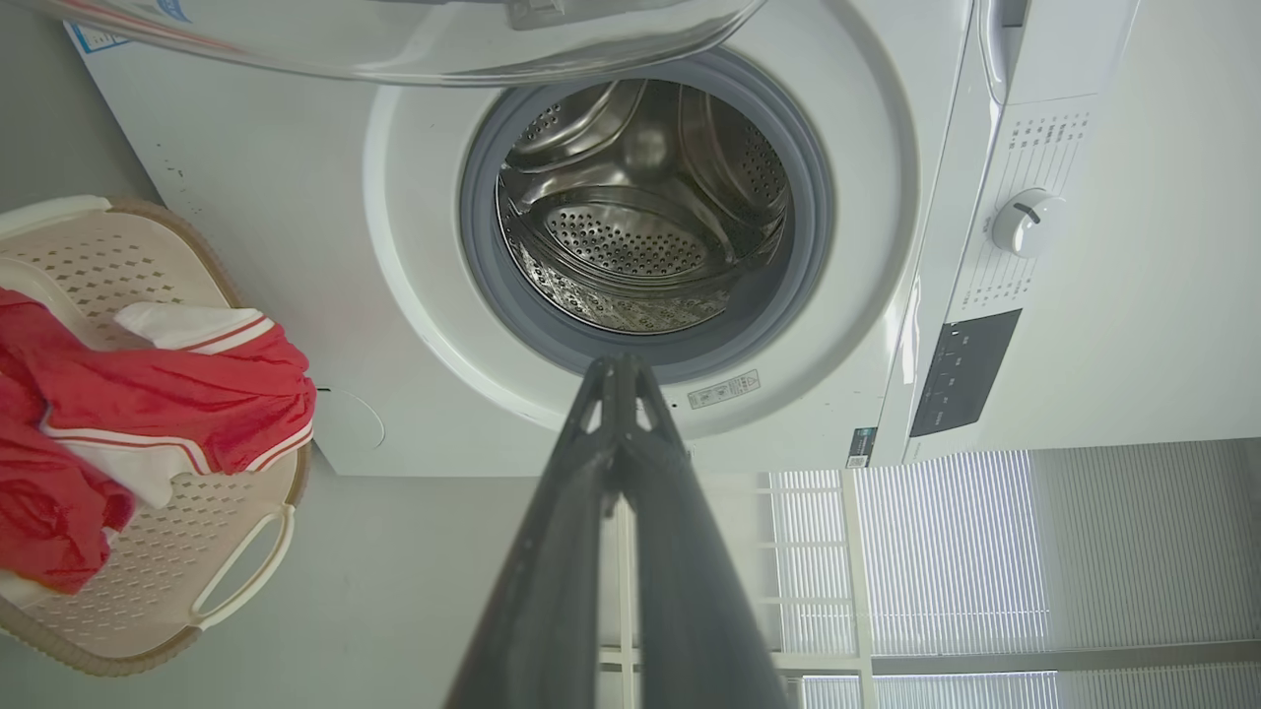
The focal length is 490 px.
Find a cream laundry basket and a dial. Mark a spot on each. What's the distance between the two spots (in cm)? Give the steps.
Cream laundry basket: at (99, 254), depth: about 36.2 cm
Dial: at (1027, 225), depth: about 39.7 cm
Difference in the image plane: about 75.5 cm
Depth difference = 39.7 - 36.2 = 3.5 cm
Distance = sqrt(difference in the image plane^2 + depth difference^2) = sqrt(75.5^2 + 3.5^2) = 75.6 cm
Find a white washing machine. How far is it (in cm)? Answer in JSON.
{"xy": [414, 213], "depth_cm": 45.8}
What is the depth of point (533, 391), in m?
0.57
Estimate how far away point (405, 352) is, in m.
0.53
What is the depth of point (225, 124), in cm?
40.8
